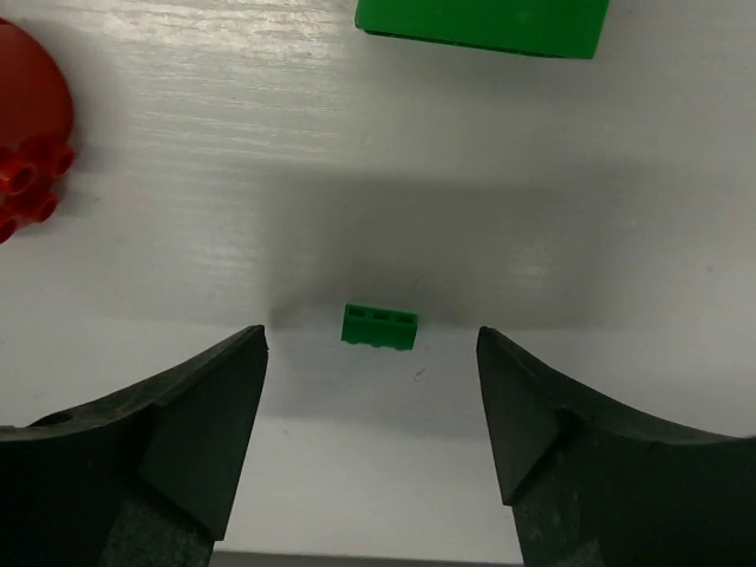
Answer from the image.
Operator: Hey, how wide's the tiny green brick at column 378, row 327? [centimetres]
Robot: 1.2 cm
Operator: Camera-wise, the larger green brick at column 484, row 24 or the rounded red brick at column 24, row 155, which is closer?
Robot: the larger green brick
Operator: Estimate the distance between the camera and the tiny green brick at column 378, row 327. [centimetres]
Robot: 14.9 cm
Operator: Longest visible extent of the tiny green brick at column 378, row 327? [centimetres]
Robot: 2.4 cm
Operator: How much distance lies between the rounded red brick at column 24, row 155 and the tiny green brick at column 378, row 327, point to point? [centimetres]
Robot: 10.4 cm
